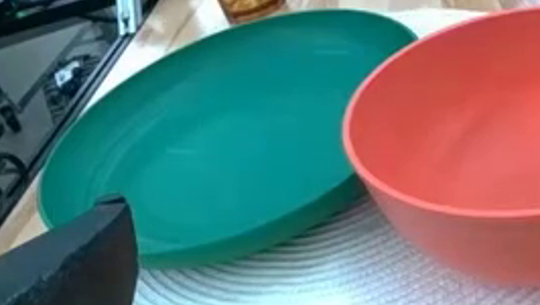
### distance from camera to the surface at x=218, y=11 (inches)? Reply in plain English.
27.1 inches or so.

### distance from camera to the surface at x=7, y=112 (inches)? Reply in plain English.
108.3 inches or so.

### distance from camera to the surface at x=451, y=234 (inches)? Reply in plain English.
9.1 inches or so.

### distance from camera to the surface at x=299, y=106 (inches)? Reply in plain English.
17.7 inches or so.

